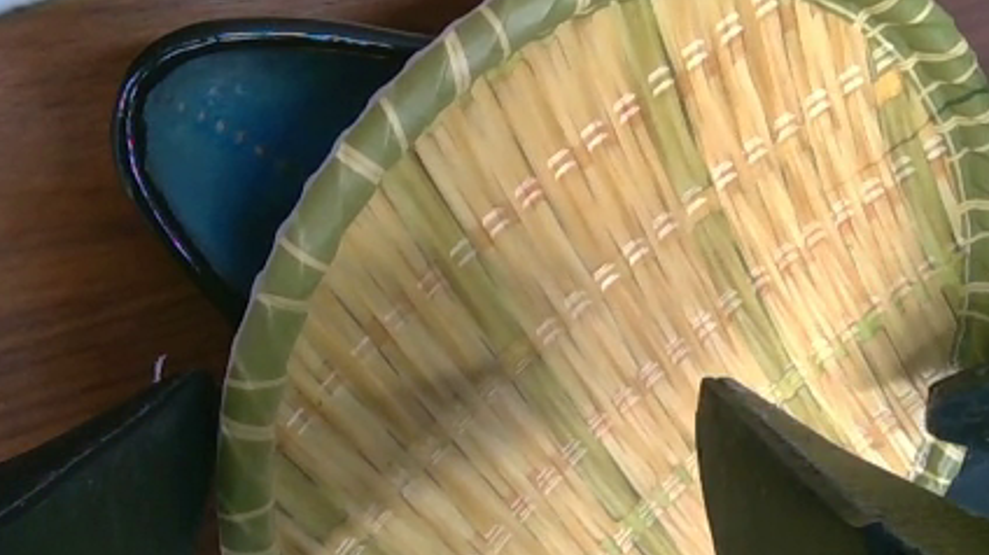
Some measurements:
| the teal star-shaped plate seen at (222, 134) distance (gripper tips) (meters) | 0.055 |
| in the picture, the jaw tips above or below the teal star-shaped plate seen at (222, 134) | below |
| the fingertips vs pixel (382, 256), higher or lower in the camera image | lower |
